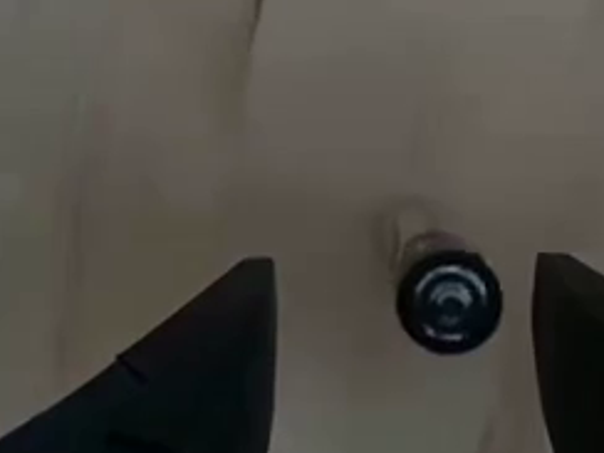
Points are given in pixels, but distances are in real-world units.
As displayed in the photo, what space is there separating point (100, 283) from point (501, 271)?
5.9 centimetres

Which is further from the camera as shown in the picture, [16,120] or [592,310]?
[16,120]

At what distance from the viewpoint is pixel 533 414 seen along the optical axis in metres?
0.124

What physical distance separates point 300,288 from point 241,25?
0.129ft

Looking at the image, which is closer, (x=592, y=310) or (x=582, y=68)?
(x=592, y=310)

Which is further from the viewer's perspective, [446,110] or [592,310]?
[446,110]

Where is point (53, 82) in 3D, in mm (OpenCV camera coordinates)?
(-36, -21, 116)

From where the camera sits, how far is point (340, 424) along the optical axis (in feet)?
0.409

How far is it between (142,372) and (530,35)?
0.073 meters

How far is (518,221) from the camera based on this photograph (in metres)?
0.118

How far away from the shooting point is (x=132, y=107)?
11.7 cm

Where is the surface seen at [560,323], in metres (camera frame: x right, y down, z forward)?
(0.029, 0.011, 0.091)

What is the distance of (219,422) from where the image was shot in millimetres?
74

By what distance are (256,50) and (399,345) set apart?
0.159 ft

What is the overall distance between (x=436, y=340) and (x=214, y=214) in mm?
50

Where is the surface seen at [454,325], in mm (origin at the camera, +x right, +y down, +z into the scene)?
(14, 9, 77)

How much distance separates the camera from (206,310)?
88 mm

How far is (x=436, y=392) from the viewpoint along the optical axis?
0.123 m

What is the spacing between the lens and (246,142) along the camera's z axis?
0.384ft

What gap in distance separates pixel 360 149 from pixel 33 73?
0.049 m

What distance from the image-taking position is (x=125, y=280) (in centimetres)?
12.1
